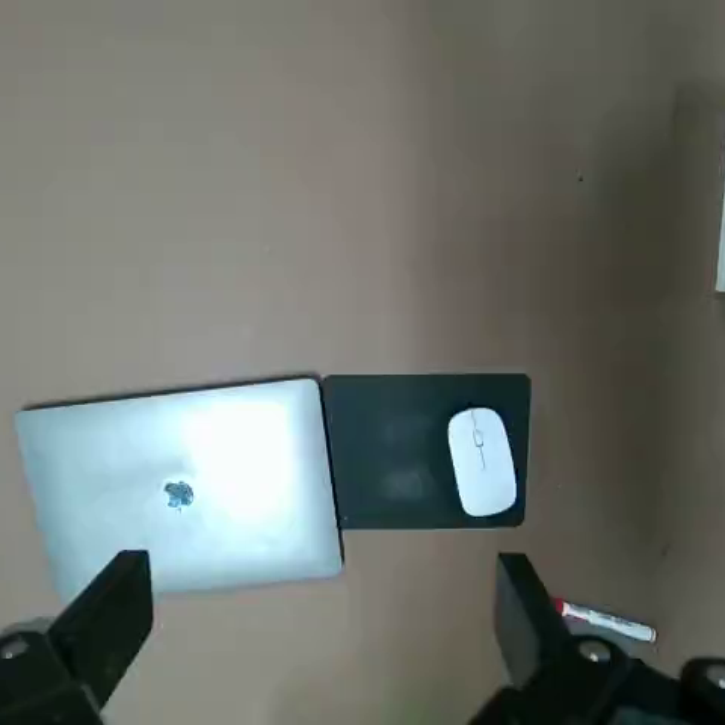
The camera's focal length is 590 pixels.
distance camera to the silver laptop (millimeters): 589
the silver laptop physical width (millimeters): 208
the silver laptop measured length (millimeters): 304
